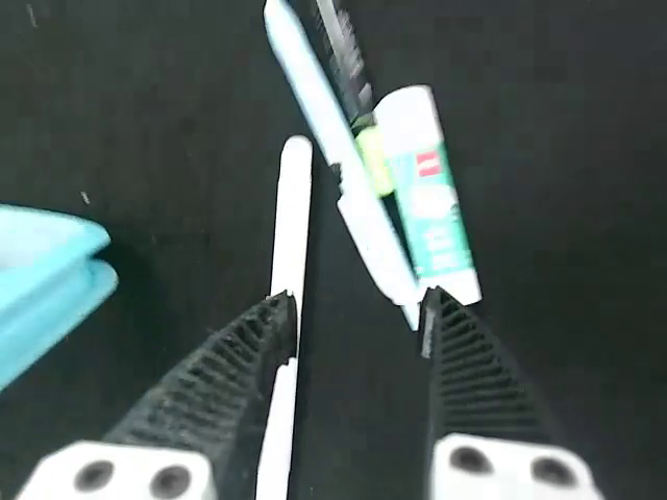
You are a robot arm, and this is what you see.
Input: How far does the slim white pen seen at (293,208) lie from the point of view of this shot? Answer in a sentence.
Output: Its depth is about 183 millimeters.
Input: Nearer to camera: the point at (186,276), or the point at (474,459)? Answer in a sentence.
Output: The point at (474,459) is the nearer one.
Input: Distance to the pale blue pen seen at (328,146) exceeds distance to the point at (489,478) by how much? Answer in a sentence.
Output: The pale blue pen seen at (328,146) sits 107 millimeters further back.
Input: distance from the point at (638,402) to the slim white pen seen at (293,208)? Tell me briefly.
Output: Estimated: 147 millimeters.
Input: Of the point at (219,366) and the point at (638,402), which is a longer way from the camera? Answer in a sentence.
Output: The point at (638,402) is the farther one.
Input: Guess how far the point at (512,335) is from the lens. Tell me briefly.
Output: 177 millimeters, roughly.
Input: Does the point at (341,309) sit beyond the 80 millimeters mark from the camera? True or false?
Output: True.
